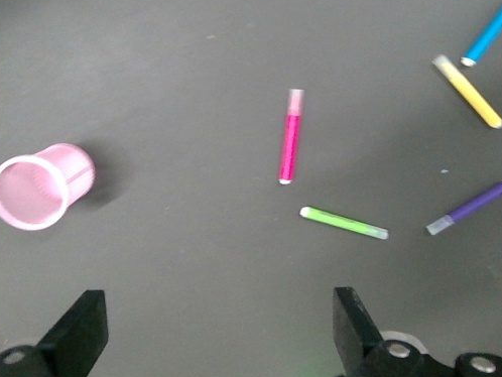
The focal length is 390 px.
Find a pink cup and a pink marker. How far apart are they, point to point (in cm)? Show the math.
Pink cup: pixel (36, 187), depth: about 54.2 cm
Pink marker: pixel (290, 137), depth: about 54.2 cm
Gap in the image plane: about 36.1 cm
Depth gap = 54.2 - 54.2 = 0.0 cm
Distance = sqrt(gap in the image plane^2 + depth gap^2) = sqrt(36.1^2 + 0.0^2) = 36.1 cm
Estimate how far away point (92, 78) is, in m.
0.52
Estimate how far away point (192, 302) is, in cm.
60.8
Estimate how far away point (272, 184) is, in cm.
56.5
